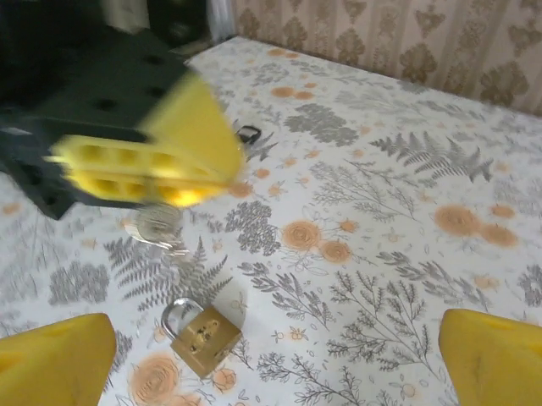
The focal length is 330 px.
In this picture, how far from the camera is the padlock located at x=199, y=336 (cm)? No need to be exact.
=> About 28 cm.
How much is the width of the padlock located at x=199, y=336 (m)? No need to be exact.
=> Probably around 0.05 m.
